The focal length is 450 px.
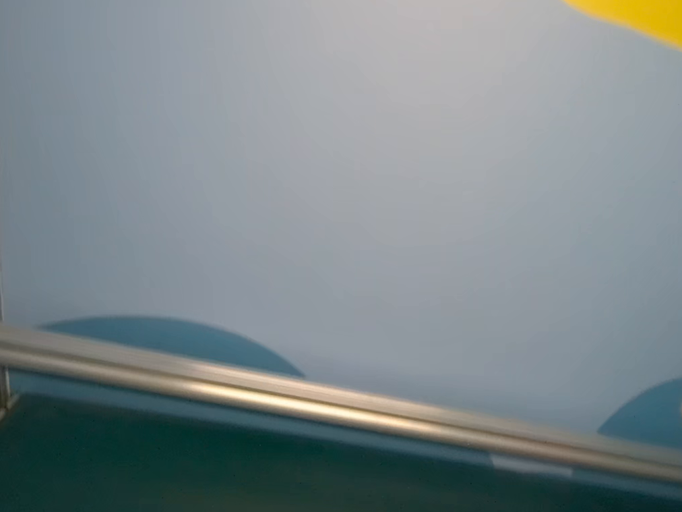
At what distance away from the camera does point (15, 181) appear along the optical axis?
0.43 metres

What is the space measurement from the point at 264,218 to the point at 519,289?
298 millimetres

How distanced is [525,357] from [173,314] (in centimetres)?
42.3

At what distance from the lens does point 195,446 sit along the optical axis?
0.47 m

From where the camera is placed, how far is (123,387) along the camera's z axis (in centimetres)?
45.4

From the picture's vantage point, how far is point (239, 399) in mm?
471

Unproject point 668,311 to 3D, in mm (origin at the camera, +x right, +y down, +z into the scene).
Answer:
(392, 66, 559)

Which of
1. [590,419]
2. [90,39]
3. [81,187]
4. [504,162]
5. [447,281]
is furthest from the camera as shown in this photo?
[590,419]

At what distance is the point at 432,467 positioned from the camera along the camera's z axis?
556 mm

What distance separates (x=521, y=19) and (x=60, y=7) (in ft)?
1.28

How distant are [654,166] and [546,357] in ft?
0.73

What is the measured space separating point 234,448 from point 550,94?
18.44 inches

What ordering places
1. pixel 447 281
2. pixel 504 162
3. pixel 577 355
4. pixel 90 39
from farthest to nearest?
pixel 577 355 > pixel 447 281 > pixel 504 162 > pixel 90 39

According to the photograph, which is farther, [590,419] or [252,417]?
[590,419]

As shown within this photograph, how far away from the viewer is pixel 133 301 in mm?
480

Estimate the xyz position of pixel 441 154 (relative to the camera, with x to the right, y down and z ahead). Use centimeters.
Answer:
(9.7, -8.8, 46.9)

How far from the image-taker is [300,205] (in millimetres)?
469

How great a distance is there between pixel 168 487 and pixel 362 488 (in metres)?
0.21

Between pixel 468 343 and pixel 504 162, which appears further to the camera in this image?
pixel 468 343

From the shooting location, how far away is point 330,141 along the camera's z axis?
454 millimetres

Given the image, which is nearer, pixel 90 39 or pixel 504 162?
pixel 90 39

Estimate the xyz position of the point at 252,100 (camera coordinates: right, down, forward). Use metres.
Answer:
(-0.082, -0.128, 0.435)

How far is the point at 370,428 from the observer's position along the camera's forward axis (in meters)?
0.50
